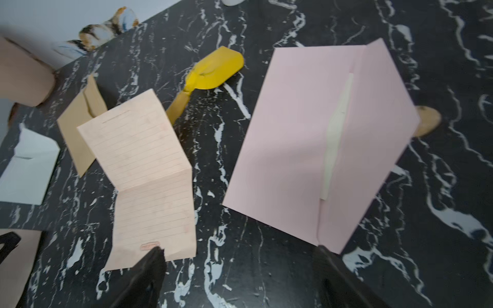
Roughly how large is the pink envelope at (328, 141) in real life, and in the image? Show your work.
True size ≈ 22.2 cm
Opposite edges: (296, 237), (361, 45)
Size in pixels = √((361 − 296)² + (237 − 45)²) = 203 px
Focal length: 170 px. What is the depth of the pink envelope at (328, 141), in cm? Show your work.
Depth = focal length × true size ÷ size in pixels = 170 × 22.2 ÷ 203 = 18.6 cm
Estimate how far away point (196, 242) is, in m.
0.207
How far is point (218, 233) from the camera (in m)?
0.201
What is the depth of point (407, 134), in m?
0.165
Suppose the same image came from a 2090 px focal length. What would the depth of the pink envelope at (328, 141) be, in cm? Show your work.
Depth = focal length × true size ÷ size in pixels = 2090 × 22.2 ÷ 203 = 228.6 cm
